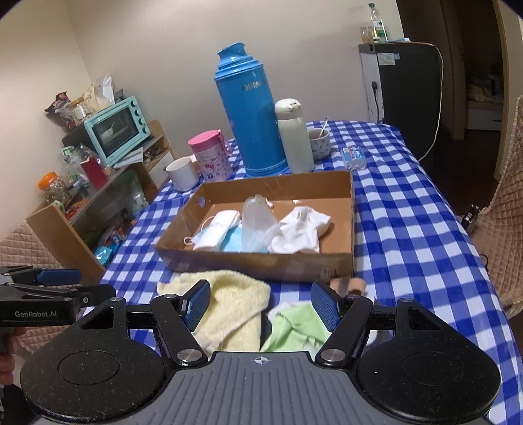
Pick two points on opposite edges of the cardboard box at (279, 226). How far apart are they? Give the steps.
Physical span ≈ 35.1 cm
Edges: (165, 230), (353, 225)
Span in the image = √((353 − 165)² + (230 − 225)²) = 188 px
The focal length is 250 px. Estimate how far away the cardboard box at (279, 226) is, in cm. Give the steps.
Distance from the camera = focal length × physical span ÷ span in the image = 250 × 35.1 ÷ 188 = 46.7 cm
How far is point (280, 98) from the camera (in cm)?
116.3
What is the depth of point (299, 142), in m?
0.55
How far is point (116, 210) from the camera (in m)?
1.19
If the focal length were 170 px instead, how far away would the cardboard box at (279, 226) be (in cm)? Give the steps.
Distance from the camera = focal length × physical span ÷ span in the image = 170 × 35.1 ÷ 188 = 31.7 cm
